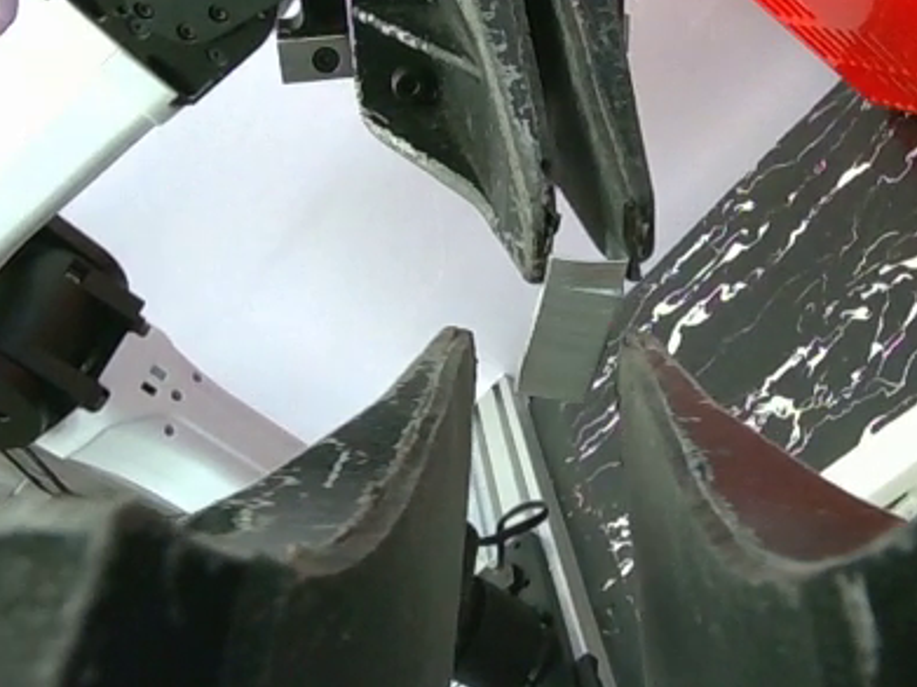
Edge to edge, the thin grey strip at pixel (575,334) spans 0.012 m.
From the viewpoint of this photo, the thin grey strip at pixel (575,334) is 0.137 m away.
